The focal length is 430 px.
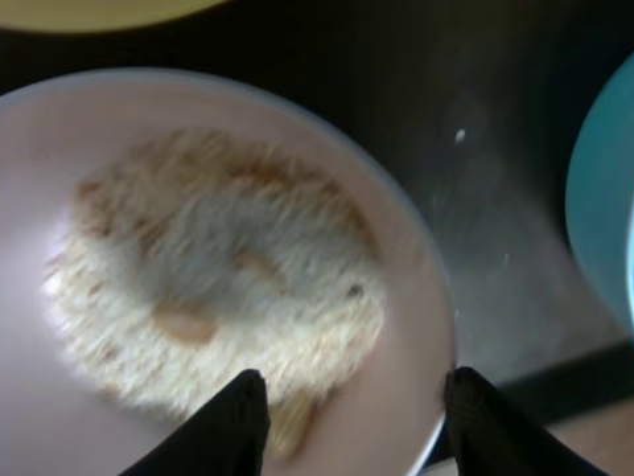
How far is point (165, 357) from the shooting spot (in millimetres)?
127

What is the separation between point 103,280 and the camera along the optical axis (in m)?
0.122

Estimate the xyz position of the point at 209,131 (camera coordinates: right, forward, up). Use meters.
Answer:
(-0.026, 0.109, 0.026)

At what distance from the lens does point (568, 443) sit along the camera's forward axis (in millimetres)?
156

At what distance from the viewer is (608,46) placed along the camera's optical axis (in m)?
0.113

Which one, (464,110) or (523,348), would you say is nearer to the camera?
(464,110)

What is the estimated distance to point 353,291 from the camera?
0.120 m

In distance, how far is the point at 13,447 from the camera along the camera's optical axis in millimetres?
115

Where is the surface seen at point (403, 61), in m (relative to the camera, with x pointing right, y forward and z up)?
(0.024, 0.115, 0.048)

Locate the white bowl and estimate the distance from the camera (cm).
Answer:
(5, 265), 11.3 cm

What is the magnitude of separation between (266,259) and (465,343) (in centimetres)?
7.4

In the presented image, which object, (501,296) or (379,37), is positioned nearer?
(379,37)

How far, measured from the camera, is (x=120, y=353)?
127 mm

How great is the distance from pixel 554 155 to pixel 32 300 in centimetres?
15.2

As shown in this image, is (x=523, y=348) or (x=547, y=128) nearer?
(x=547, y=128)

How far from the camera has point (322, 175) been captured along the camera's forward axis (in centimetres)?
11.3

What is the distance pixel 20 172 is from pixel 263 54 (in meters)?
0.064

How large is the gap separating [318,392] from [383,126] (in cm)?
8.1
